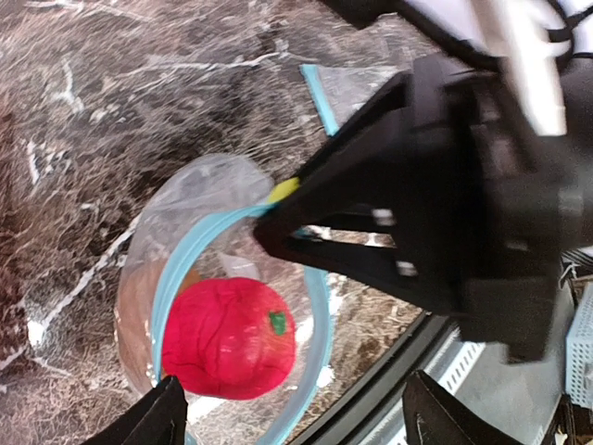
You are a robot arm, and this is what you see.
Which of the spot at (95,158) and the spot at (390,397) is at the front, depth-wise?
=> the spot at (95,158)
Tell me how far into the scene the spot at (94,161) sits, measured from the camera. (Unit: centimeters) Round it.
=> around 22 centimeters
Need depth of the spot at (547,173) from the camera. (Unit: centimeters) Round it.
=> around 4 centimeters
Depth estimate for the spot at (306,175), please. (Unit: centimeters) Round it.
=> around 12 centimeters
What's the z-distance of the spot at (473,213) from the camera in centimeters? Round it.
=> around 6 centimeters
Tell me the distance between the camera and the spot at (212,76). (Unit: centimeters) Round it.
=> around 29 centimeters
